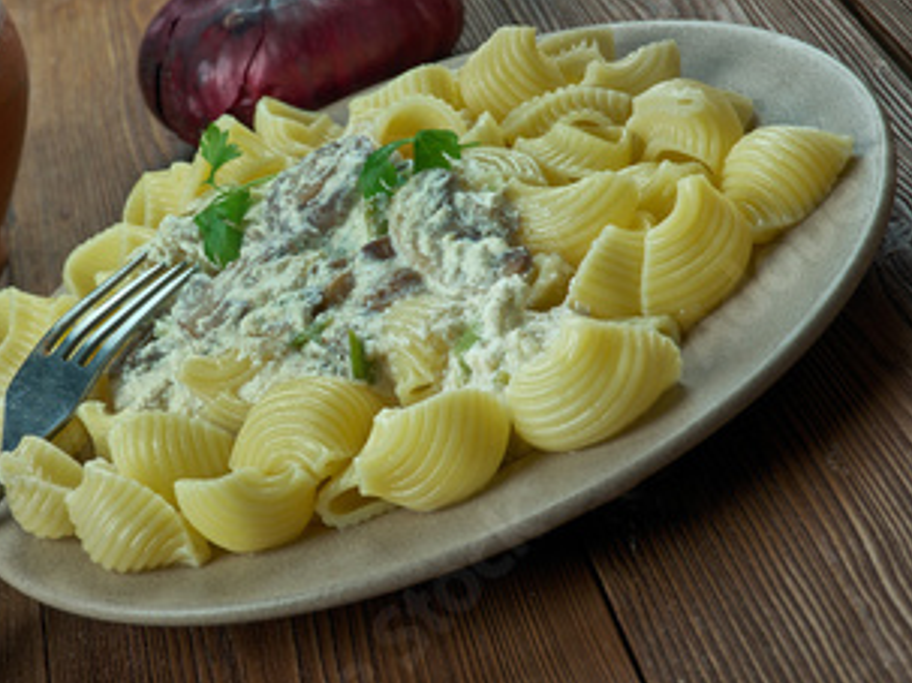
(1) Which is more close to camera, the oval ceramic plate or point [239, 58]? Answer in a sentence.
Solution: Looking at the oval ceramic plate and point [239, 58], what sits nearer the lens is the oval ceramic plate.
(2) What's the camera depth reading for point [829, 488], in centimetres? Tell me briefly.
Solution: Along the camera's viewing axis, point [829, 488] is 60.8 cm out.
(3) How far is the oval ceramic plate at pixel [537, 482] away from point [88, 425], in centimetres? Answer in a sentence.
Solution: The oval ceramic plate at pixel [537, 482] and point [88, 425] sit about 15.3 cm from each other.
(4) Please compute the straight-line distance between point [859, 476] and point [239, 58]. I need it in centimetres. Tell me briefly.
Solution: Between point [859, 476] and point [239, 58], the distance is 33.0 cm.
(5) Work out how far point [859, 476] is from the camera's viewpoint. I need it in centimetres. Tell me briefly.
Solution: Point [859, 476] has a depth from the camera of 60.7 cm.
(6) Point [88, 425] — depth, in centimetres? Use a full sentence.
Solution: The distance from the camera to point [88, 425] comes out to 69.4 cm.
